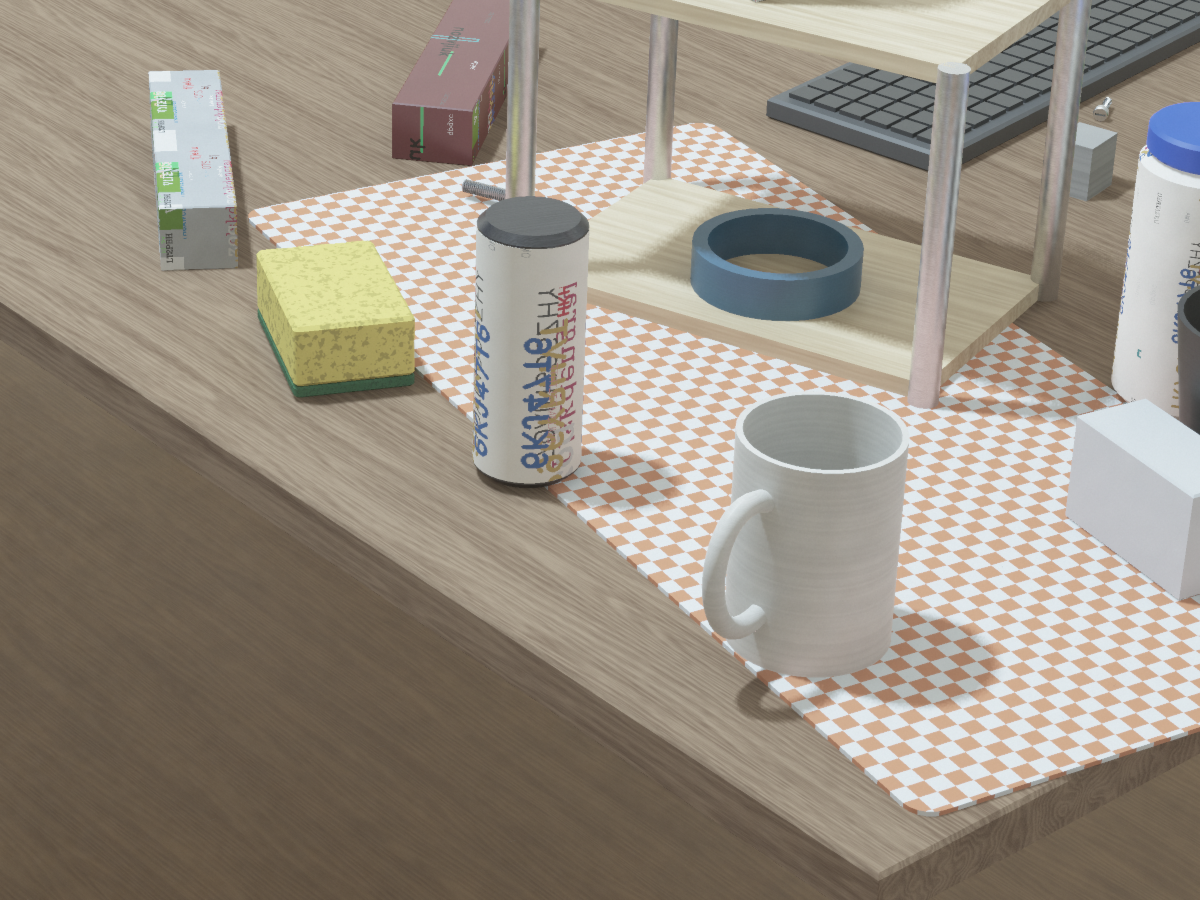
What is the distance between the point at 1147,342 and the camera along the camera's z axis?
1604 millimetres

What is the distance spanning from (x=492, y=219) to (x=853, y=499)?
243 millimetres

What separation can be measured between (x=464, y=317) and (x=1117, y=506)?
38.9 centimetres

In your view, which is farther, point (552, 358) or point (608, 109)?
point (608, 109)

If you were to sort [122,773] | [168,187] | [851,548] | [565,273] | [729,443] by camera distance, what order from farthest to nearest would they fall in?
[122,773], [168,187], [729,443], [565,273], [851,548]

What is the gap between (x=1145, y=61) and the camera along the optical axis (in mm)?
2047

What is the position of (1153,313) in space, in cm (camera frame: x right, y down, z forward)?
(27.7, -6.8, 159.6)

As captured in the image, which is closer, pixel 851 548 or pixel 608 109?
pixel 851 548

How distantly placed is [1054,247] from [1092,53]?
344mm

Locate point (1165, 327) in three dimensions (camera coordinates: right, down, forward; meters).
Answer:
(0.283, -0.061, 1.594)

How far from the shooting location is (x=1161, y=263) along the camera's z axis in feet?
5.19

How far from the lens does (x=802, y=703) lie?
1.38 metres

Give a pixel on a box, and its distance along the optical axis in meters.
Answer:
(192, 171), 1.767 meters

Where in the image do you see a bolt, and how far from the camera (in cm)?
[1102,110], 197.1 cm

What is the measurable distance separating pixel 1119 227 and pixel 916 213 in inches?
4.60

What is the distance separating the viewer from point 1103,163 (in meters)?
1.87

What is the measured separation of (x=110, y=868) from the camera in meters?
2.59

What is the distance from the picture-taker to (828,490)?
53.24 inches

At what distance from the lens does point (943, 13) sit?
161.0 centimetres
